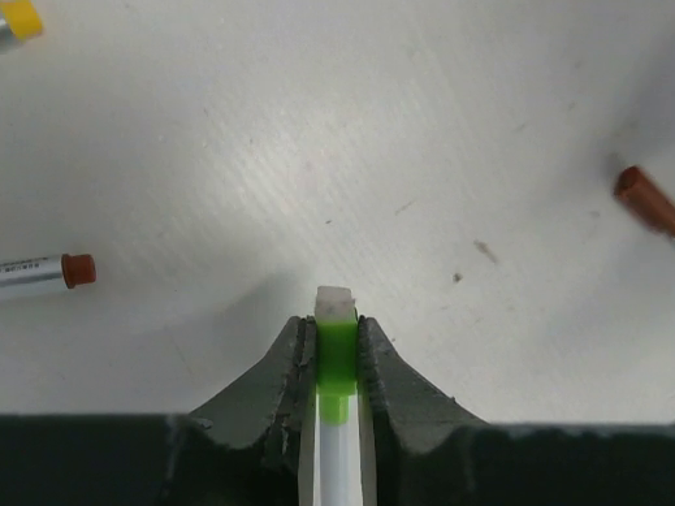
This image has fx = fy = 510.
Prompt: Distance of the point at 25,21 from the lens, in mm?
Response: Approximately 139 mm

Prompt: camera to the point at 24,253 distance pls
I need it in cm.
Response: Approximately 15.1 cm

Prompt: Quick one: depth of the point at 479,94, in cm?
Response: Approximately 19.5 cm

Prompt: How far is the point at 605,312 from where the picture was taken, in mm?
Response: Approximately 228 mm

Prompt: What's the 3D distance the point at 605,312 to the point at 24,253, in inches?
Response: Approximately 9.0 in

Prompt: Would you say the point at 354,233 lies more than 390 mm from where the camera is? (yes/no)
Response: No

